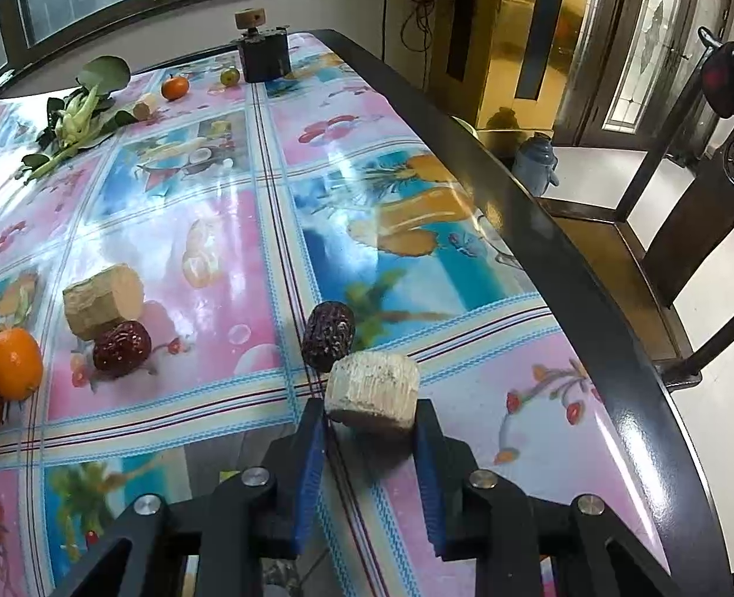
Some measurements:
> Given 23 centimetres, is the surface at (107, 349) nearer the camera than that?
Yes
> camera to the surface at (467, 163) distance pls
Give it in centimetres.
22.3
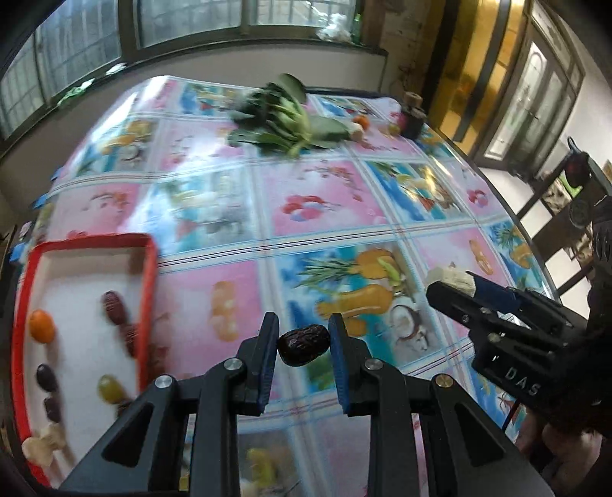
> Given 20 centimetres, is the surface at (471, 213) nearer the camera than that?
No
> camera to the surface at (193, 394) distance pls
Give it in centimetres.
6.4
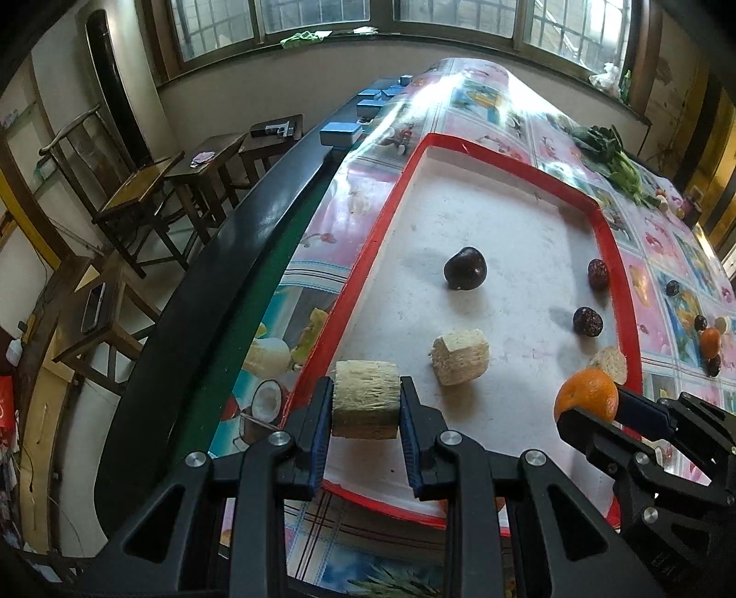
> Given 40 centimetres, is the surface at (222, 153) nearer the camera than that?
No
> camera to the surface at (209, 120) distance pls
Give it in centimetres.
117.5
